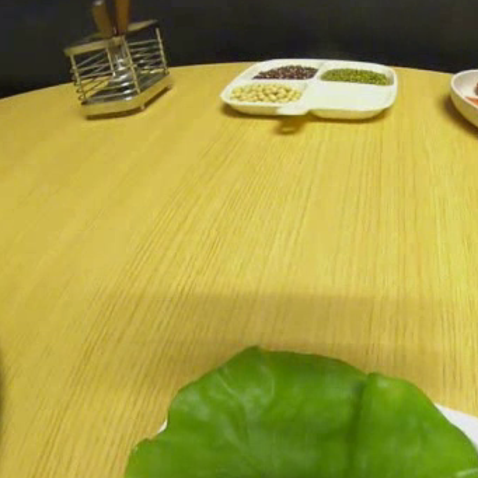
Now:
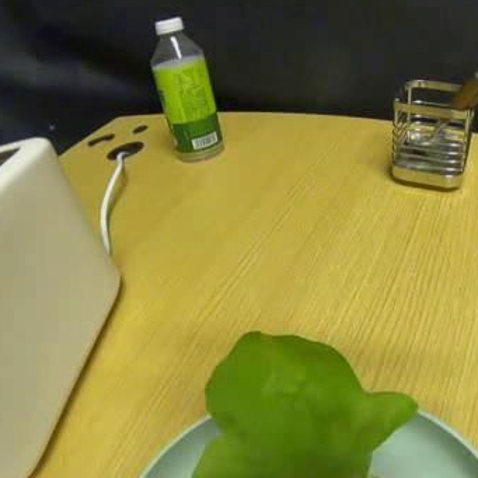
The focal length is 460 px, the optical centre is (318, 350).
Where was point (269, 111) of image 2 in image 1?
[35, 89]
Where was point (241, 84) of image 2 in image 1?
[6, 72]
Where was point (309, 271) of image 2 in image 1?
out of view
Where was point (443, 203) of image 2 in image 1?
[120, 126]
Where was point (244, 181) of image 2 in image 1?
out of view
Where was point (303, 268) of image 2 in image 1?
out of view
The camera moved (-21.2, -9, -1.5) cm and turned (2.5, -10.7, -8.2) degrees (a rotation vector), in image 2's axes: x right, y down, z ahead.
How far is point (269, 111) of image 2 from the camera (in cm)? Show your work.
In image 1: (35, 89)
Lens distortion: too large to triangulate
Depth ≈ 63.8 cm
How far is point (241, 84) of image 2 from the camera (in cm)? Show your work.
In image 1: (6, 72)
Lens distortion: too large to triangulate
Depth ≈ 60.3 cm
